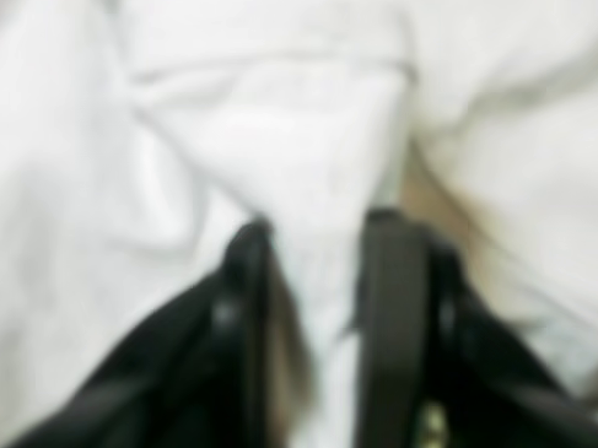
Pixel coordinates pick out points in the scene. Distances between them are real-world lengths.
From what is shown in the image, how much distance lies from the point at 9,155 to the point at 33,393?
0.057m

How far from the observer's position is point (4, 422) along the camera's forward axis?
0.160 meters

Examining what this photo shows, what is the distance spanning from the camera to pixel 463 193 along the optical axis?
0.549 feet

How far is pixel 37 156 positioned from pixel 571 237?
0.132 metres

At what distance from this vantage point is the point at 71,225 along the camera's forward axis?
0.529ft

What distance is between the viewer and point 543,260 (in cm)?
16.4

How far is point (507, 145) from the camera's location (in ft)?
0.565

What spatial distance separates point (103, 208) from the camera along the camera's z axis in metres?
0.160

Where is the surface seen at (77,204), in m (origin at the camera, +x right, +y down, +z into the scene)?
(-0.052, -0.004, 0.161)

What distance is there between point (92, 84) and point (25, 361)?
0.225 ft

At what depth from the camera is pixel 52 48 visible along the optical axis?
16.6cm

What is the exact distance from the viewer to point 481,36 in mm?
167

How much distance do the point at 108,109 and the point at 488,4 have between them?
95mm

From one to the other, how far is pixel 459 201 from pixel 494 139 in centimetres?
1.9

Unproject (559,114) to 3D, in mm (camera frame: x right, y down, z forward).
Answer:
(66, -27, 172)

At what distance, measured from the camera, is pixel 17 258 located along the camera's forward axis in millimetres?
161

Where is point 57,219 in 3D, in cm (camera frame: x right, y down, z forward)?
(-5.7, -0.1, 16.2)
